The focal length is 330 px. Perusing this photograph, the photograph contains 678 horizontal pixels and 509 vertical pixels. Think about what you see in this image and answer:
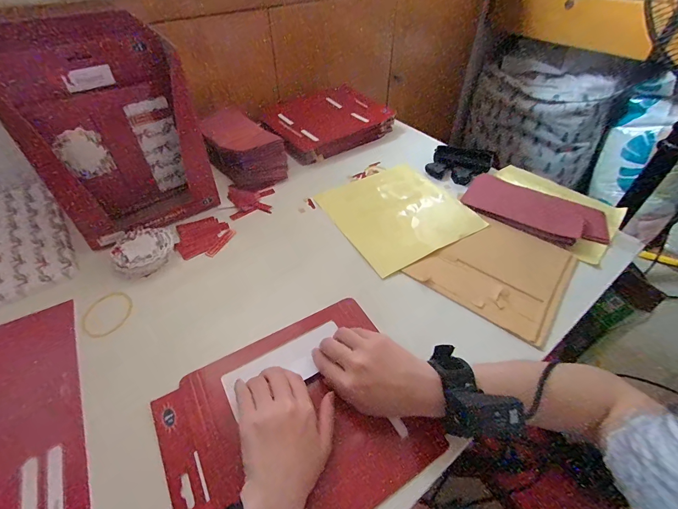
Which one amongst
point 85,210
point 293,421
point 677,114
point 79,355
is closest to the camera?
point 293,421

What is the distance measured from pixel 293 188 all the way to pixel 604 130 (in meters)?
1.214

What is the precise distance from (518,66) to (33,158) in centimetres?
145.9

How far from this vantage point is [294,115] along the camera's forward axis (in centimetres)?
80.0

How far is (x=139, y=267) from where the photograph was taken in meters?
0.440

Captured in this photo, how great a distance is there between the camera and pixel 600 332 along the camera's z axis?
69.3cm

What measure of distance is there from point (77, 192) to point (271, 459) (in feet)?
1.411

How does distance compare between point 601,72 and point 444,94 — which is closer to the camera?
point 601,72

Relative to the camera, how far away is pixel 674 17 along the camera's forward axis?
685mm

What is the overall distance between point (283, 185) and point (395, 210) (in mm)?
216

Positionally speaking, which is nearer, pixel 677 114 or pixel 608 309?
pixel 608 309

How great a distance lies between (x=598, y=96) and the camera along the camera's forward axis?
3.618 feet

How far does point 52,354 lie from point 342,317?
0.340m

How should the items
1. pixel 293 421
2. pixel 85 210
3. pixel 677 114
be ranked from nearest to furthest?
pixel 293 421
pixel 85 210
pixel 677 114

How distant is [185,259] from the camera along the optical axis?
1.593 ft

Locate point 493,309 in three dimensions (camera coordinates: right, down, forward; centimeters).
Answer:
(20.3, 7.3, 43.2)

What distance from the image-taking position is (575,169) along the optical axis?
127.8 centimetres

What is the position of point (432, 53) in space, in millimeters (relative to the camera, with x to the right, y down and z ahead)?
(373, -799, 1307)

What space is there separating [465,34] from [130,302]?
4.699 ft

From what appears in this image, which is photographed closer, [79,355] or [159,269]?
[79,355]

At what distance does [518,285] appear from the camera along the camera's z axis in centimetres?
45.6

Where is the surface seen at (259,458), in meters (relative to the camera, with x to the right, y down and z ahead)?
(-0.065, 0.167, 0.269)

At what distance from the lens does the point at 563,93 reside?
1.136 m
